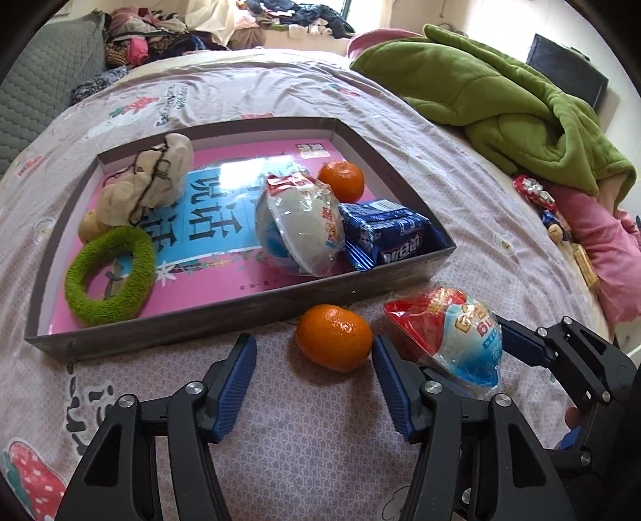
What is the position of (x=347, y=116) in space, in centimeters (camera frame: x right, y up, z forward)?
(5.2, 26.4, 34.9)

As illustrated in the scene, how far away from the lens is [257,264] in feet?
0.513

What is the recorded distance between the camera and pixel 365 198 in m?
0.214

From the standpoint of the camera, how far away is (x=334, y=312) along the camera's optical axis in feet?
0.387

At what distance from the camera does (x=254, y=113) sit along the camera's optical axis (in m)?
0.314

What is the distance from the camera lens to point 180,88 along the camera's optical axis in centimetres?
36.3

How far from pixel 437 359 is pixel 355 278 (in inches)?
2.32

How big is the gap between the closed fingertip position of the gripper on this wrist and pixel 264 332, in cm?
2.9

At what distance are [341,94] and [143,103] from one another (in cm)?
40.3

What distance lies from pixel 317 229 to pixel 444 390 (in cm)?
9.6

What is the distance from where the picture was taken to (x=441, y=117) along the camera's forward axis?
0.455 meters

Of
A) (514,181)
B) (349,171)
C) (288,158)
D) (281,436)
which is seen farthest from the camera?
(514,181)

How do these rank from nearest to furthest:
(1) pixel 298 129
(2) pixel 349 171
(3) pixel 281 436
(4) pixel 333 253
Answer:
(3) pixel 281 436 → (4) pixel 333 253 → (2) pixel 349 171 → (1) pixel 298 129

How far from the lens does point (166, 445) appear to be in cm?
8.4

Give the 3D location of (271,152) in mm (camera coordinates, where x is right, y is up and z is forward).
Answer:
(-49, 133, 242)

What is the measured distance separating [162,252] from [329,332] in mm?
128

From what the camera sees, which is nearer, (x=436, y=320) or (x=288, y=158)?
(x=436, y=320)

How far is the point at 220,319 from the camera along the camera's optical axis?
4.56 inches

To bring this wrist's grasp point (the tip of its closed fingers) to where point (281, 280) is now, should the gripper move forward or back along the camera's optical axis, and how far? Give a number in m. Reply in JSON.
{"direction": "forward", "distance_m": 0.022}

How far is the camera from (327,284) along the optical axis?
12.3 cm

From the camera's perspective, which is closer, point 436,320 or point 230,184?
point 436,320

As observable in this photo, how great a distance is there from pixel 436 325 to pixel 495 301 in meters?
0.115

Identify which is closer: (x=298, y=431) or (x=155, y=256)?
(x=298, y=431)

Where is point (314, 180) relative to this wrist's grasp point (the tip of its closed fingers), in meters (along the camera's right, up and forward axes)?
(-0.001, 0.091, 0.009)

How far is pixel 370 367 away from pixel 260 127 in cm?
26.9

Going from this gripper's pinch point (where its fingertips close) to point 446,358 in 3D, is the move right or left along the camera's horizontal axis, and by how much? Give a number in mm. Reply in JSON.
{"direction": "right", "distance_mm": 62}

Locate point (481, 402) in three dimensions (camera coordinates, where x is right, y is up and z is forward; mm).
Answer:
(60, -47, 66)
